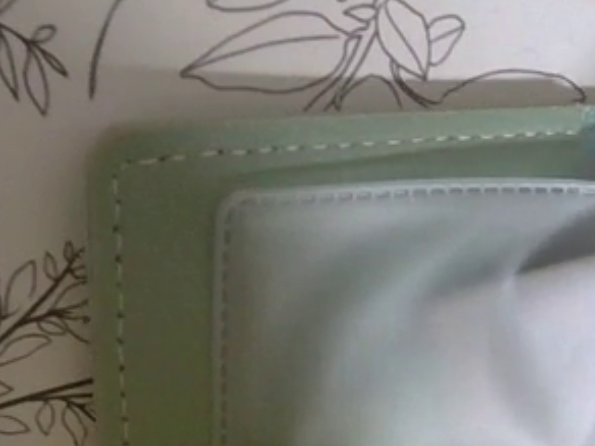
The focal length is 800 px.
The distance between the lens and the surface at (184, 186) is 8.2cm.
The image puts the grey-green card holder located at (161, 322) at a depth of 8.4cm.
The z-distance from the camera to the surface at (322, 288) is 8.9cm.
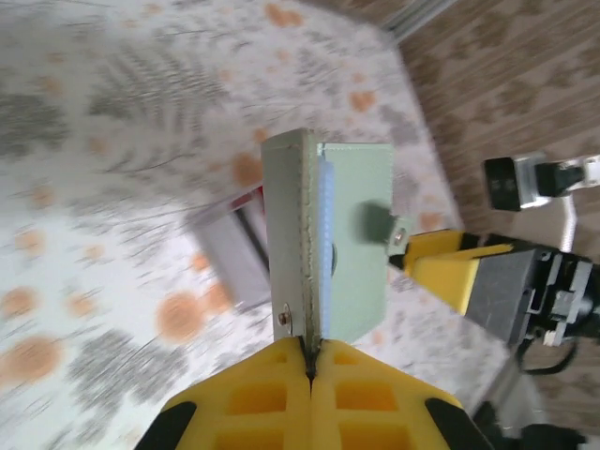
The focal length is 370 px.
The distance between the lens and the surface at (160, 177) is 33.7cm.
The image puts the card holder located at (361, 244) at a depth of 18.5cm.
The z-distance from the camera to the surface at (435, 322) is 58.4cm.
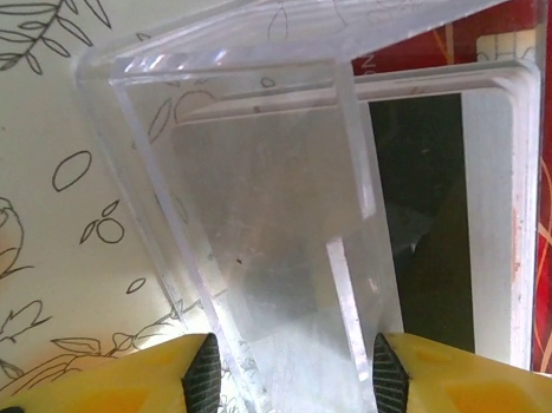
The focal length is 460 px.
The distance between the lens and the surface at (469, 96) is 6.2cm.
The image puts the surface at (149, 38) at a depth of 8.2cm.
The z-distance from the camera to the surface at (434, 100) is 6.5cm.
